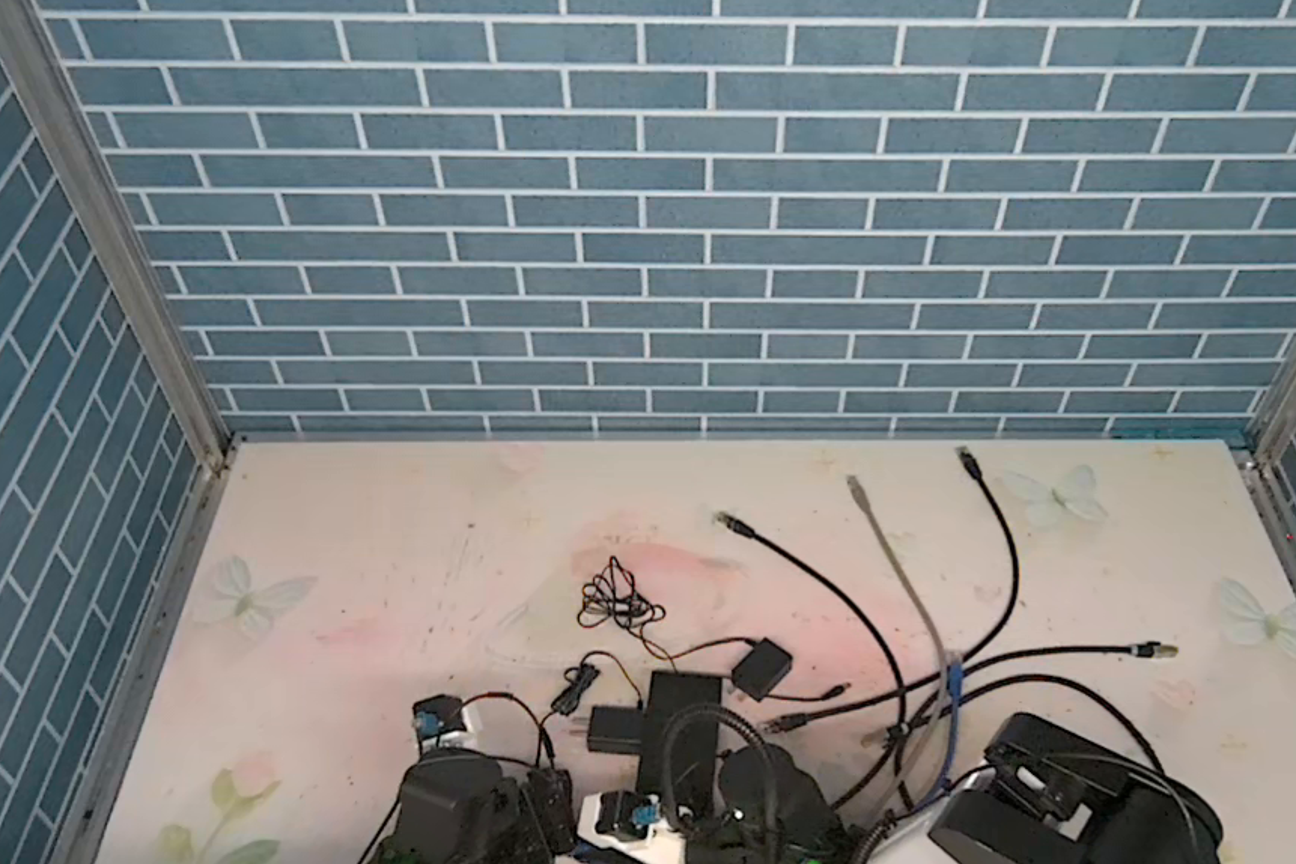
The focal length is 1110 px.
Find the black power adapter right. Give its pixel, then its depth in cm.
(766, 663), 104.0 cm
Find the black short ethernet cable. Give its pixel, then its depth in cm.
(730, 523), 116.1 cm
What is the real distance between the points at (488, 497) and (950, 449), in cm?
51.5
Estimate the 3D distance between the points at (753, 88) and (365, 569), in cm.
59.6
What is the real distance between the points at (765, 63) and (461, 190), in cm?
30.7
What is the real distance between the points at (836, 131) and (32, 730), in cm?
87.2
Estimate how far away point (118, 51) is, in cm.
93.8
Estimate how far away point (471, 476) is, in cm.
121.4
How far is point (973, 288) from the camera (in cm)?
113.0
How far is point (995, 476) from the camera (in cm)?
122.6
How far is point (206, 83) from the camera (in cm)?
95.7
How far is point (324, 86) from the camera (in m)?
0.96
